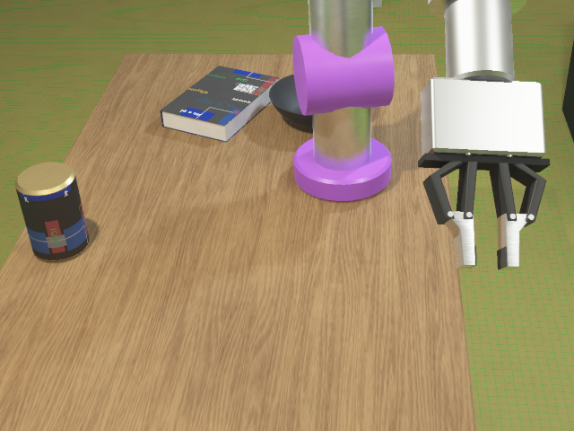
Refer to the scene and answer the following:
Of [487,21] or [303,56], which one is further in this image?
[303,56]

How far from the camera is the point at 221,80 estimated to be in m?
1.43

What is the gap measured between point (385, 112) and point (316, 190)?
27.1 cm

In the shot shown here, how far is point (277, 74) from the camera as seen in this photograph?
151.1 centimetres

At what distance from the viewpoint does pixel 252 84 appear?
4.633ft

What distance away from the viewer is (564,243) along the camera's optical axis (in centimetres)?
219.8

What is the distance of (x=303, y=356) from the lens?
934 millimetres

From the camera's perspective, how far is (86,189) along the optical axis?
4.036 feet

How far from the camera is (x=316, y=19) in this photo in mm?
1073

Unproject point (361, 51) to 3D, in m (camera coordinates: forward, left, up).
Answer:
(1.084, -0.096, 0.210)

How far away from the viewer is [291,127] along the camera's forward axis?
4.440 feet

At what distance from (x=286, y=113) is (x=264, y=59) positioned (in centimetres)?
29.2

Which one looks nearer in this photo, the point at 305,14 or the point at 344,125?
the point at 344,125

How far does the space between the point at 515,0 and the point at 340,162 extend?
1.594ft

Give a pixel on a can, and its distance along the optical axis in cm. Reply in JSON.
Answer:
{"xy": [52, 211], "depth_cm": 104.4}

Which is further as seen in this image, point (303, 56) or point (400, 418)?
point (303, 56)

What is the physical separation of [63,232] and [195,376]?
0.28m

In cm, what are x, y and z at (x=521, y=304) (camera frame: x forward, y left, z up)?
(201.4, -55.8, -21.2)
